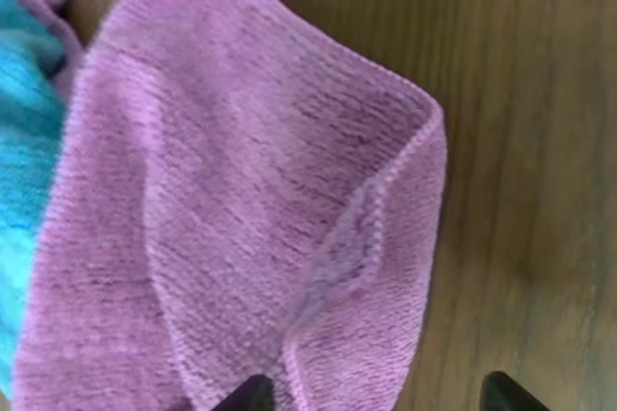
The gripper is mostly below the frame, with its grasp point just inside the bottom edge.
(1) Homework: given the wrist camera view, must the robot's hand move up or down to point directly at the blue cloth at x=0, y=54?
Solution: Up.
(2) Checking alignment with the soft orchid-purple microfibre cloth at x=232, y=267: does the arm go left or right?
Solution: Left.
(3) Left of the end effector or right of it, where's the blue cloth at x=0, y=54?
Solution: Left.
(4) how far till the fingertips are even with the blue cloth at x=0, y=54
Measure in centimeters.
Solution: ~11 cm.
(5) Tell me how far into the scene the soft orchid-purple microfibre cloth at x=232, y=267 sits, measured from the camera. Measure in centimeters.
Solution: ~16 cm.
